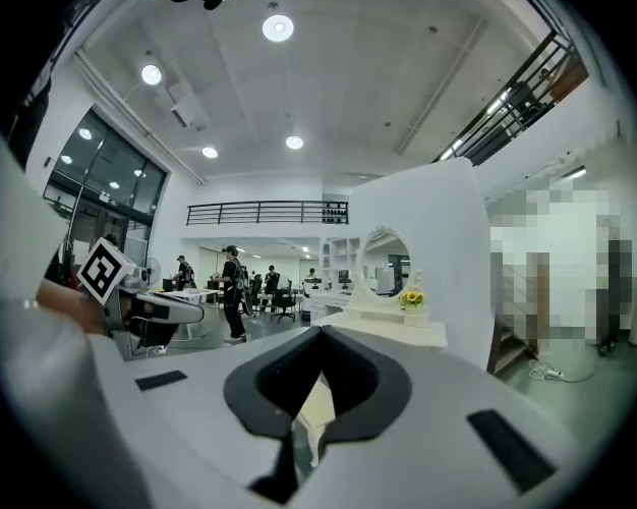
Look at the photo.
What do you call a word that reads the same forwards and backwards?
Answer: A word that reads the same in both directions is called a palindrome.
How far is the table at pixel (399,326) from where the picture was taken (feet)? A rough figure will do. Number only.
Answer: 3
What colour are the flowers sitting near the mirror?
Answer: The flowers are yellow.
Give me the range from the camera to the surface at (396,168). Answer in feet. A rough figure will do. Number only.
Answer: 17
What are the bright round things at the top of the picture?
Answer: Ceiling lights
Of the surface at (331,117) and the surface at (405,241), which has the smaller depth?
Answer: surface at (405,241)
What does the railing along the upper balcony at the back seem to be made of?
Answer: Dark metal
Depth comparison between the surface at (320,180) and the surface at (327,115): which is farther?
Answer: surface at (320,180)
